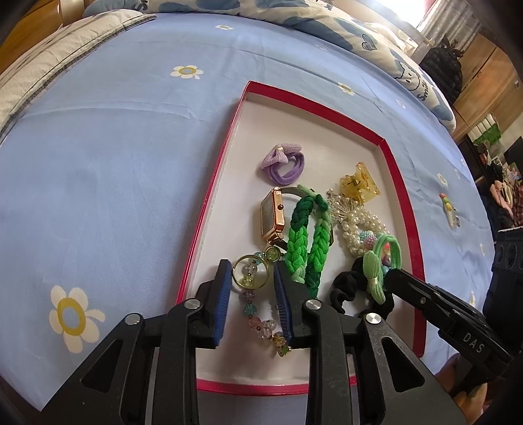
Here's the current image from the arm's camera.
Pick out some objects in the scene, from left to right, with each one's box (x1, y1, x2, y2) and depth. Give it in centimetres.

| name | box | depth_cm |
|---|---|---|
| red and white box | [177, 81, 426, 395] | 21.4 |
| purple bow hair tie | [260, 144, 304, 186] | 16.7 |
| rose gold watch | [261, 186, 306, 251] | 13.8 |
| green braided bracelet | [285, 185, 332, 298] | 12.3 |
| white pearl bracelet | [328, 189, 389, 258] | 17.5 |
| black scrunchie | [330, 257, 395, 319] | 12.9 |
| yellow hair claw clip | [340, 162, 380, 205] | 17.9 |
| green braided bracelet | [363, 234, 401, 304] | 13.4 |

